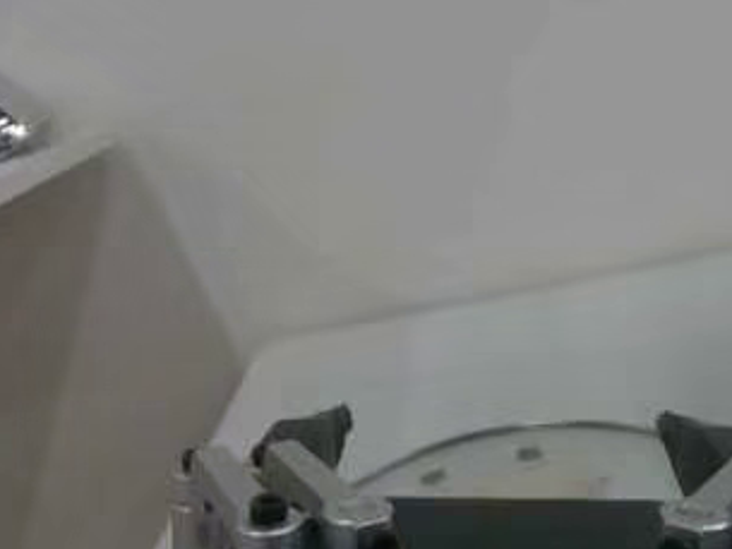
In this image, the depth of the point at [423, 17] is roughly 587 millimetres.
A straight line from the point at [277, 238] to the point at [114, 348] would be 186 millimetres long.
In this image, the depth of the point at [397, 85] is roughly 610 millimetres.
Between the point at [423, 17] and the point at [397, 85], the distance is 55 millimetres.
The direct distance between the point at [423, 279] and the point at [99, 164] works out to 280 millimetres.
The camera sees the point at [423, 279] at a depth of 671 millimetres.
